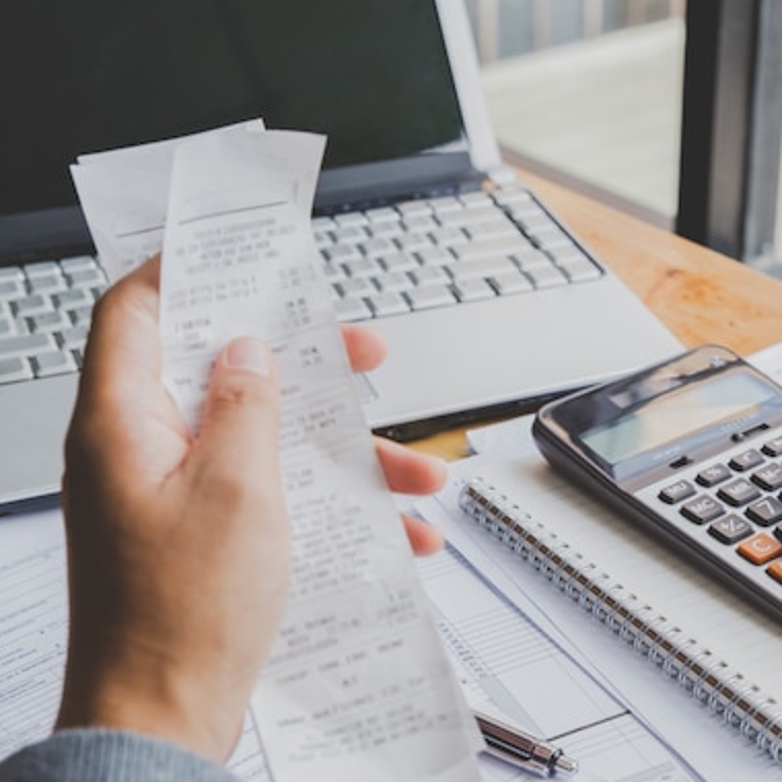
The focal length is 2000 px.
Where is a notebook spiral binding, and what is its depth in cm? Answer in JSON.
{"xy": [636, 626], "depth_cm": 71.7}
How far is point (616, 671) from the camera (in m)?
0.709
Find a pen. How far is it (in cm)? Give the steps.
Location: (523, 748)
Opposite edges: (474, 717), (575, 772)
Size in pixels = √((575 − 474)² + (772 − 717)²) = 115 px
Real size ≈ 3.8 cm
Depth = focal length × real size ÷ size in pixels = 2000 × 3.8 ÷ 115 = 66.1 cm
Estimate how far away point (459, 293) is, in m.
0.910
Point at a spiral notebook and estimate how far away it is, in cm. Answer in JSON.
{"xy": [706, 622], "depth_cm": 71.6}
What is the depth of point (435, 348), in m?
0.874
